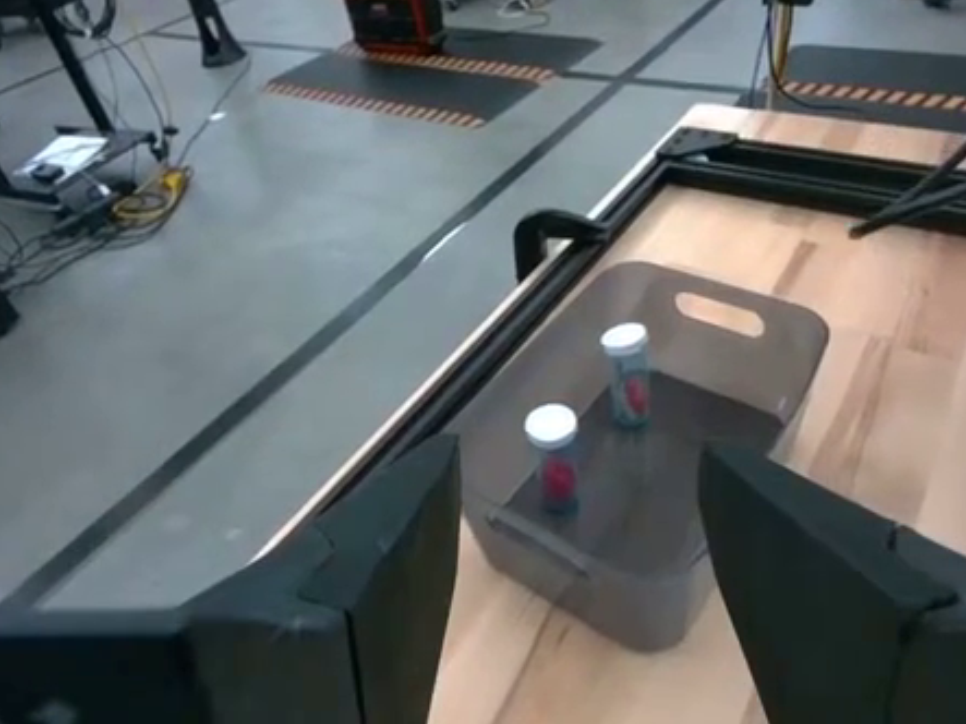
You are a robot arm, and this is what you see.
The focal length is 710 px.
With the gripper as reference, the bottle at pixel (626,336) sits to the right.
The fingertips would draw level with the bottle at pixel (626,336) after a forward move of 29cm.
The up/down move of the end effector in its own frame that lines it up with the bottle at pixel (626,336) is 8cm down.
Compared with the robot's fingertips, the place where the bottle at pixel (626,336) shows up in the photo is higher.
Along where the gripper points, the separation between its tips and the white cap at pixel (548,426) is 24cm.
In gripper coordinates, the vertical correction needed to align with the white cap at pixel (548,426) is 11cm down.
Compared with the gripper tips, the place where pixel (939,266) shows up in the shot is higher.
